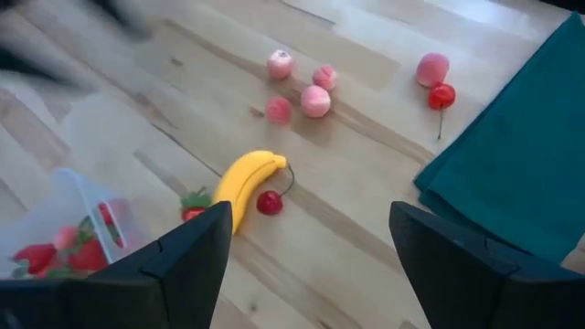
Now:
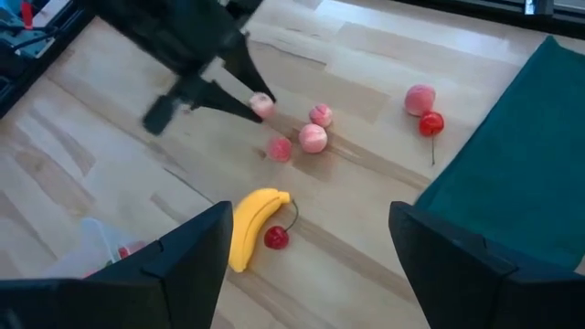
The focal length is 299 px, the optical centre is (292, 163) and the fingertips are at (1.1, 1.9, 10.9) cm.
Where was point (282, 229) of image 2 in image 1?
[276, 194]
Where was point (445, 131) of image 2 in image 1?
[455, 105]
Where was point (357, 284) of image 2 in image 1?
[349, 254]
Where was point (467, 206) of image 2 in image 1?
[469, 185]
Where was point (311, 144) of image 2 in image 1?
[313, 108]
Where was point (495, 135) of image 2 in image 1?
[505, 116]
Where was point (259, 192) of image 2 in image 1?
[253, 154]
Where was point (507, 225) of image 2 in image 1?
[508, 207]
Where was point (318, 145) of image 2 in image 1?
[320, 109]
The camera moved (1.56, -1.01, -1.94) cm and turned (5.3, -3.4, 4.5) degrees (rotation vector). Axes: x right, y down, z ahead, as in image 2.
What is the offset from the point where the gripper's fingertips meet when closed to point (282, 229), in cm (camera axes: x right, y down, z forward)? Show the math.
Same point in image 1: (276, 194)
Lens distortion: small
Corrected for the turn = (276, 194) rotated by (-5.3, 3.4, -4.5) degrees = (297, 223)
Shift in x = 297 - 282 = 15 px
Pixels from centre = 297 - 292 = 5 px
Depth = (focal length · move right - pixels from centre · move ahead) / shift = (299 · 1.56 - 5 · (-1.94)) / 15 = (466.44 - (-9.7)) / 15 = 476.14 / 15 = 31.7 cm
Right of the camera = (x - centre x) · depth / focal length = (282 - 292) · 31.7 / 299 = -1.1 cm
Down from the camera = (y - centre y) · depth / focal length = (229 - 163) · 31.7 / 299 = 7.0 cm
From the fingertips = (right, down, depth) - fingertips = (-1.1, 7.0, 31.7) - (1.1, 1.9, 10.9) = (-2.2, 5.1, 20.8) cm
Between the fingers? no
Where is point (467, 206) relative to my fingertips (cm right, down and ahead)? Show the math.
Same point in image 1: (469, 185)
Lens distortion: small
Corrected for the turn = (469, 185) rotated by (-5.3, 3.4, -4.5) degrees = (498, 199)
Shift in x = 498 - 467 = 31 px
Pixels from centre = 498 - 292 = 206 px
Depth = (focal length · move right - pixels from centre · move ahead) / shift = (299 · 1.56 - 206 · (-1.94)) / 31 = (466.44 - (-399.64)) / 31 = 866.08 / 31 = 27.9 cm
Right of the camera ≈ 16.5 cm
Down from the camera ≈ 4.1 cm
From the fingertips = (right, down, depth) - fingertips = (16.5, 4.1, 27.9) - (1.1, 1.9, 10.9) = (15.4, 2.2, 17.0) cm
Between the fingers? no
